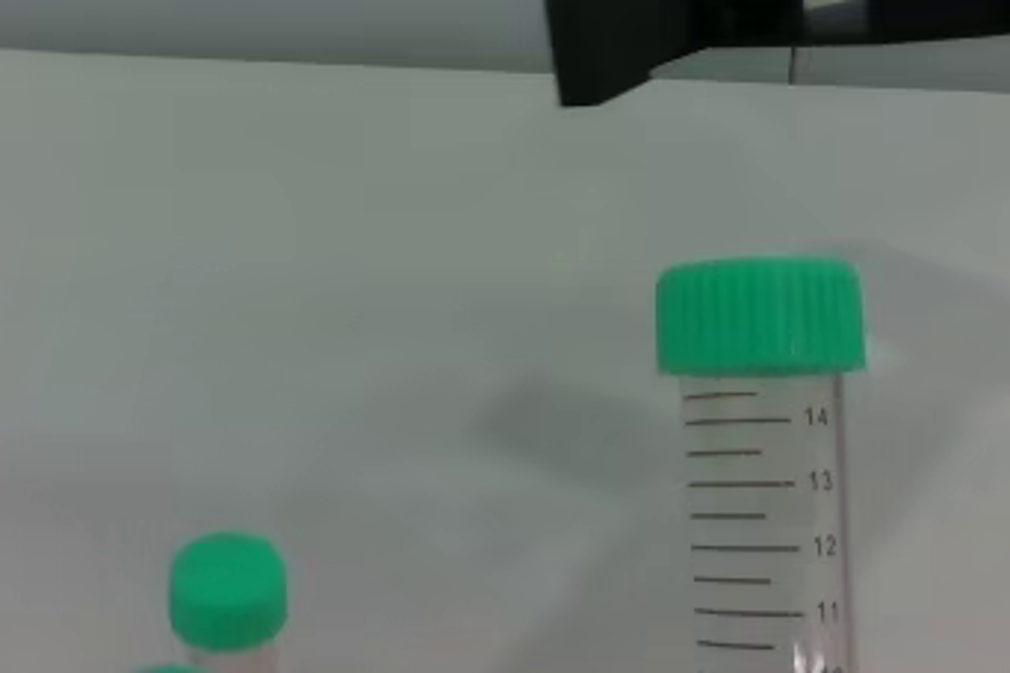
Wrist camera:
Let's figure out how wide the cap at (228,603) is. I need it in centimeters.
2.0 centimeters
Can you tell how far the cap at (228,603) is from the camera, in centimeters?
31.1 centimeters
